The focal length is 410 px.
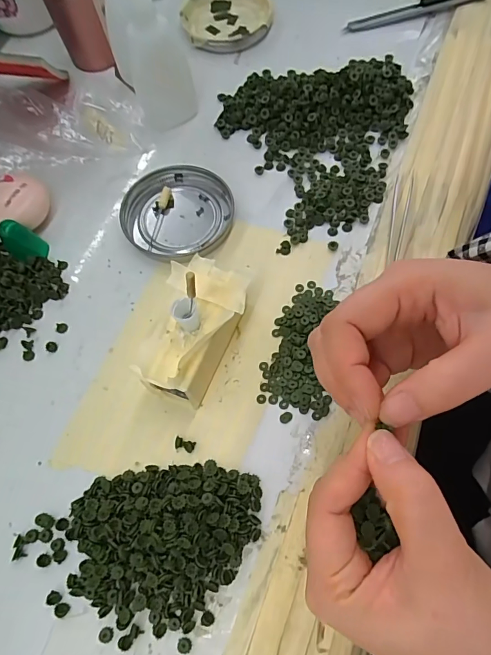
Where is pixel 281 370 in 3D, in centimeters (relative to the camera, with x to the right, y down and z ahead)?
(2.4, 3.0, 25.5)

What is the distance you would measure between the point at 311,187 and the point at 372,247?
0.07 meters

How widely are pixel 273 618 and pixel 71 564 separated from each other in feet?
0.37

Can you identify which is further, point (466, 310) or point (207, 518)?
point (207, 518)

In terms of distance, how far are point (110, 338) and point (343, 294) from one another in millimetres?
157

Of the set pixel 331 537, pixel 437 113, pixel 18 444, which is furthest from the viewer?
pixel 437 113

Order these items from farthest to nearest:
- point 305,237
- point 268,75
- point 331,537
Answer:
1. point 268,75
2. point 305,237
3. point 331,537

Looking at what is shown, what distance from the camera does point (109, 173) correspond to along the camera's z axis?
0.35 meters

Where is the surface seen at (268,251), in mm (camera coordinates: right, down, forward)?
(19, -49, 300)

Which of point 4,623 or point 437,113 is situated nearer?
point 4,623

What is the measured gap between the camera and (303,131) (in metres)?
0.34

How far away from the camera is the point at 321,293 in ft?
0.92

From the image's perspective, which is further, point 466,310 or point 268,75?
point 268,75

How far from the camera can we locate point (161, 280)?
29.8 centimetres

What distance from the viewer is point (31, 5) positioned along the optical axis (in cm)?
41.0

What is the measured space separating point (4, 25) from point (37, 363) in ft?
1.08

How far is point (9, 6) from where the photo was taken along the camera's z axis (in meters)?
0.41

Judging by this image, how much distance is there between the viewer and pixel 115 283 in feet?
0.99

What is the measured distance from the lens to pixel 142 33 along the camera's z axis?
0.31 metres

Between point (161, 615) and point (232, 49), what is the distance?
17.21 inches

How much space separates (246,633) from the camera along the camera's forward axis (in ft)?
0.62

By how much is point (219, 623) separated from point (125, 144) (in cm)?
34.7

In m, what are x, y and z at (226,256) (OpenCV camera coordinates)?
(-0.011, -0.045, 0.298)
